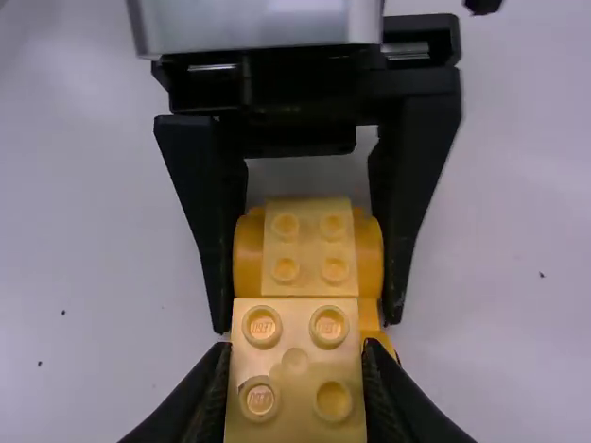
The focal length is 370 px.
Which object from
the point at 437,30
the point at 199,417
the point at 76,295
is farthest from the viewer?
the point at 76,295

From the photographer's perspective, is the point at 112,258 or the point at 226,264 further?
the point at 112,258

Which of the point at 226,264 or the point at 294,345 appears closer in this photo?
the point at 294,345

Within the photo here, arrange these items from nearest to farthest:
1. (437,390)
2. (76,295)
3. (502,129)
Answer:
1. (437,390)
2. (76,295)
3. (502,129)

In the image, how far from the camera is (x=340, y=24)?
0.072m

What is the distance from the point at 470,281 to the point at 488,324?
0.019 meters

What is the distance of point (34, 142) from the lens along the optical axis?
206mm

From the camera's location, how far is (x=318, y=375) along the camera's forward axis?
86 millimetres

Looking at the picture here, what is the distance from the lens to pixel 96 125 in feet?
0.700

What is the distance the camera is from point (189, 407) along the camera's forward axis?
62 millimetres

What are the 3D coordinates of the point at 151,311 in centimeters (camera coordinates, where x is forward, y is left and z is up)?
(15.6, 6.1, -3.8)

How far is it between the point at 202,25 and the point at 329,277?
0.236 feet

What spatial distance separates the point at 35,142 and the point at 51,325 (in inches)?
4.41

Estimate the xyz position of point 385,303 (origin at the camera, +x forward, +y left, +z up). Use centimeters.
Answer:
(13.8, -3.4, -3.1)

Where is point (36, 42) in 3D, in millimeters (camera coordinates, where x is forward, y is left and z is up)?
(254, 178, 123)

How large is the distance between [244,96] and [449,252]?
0.115m

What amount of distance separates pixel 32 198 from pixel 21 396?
96mm

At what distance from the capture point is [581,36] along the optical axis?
25.6 cm

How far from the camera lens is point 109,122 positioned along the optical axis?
0.214 m

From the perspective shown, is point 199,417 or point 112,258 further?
point 112,258

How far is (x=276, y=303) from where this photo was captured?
0.312 ft

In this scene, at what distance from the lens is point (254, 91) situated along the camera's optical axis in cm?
11.5

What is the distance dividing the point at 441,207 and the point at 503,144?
0.196 ft
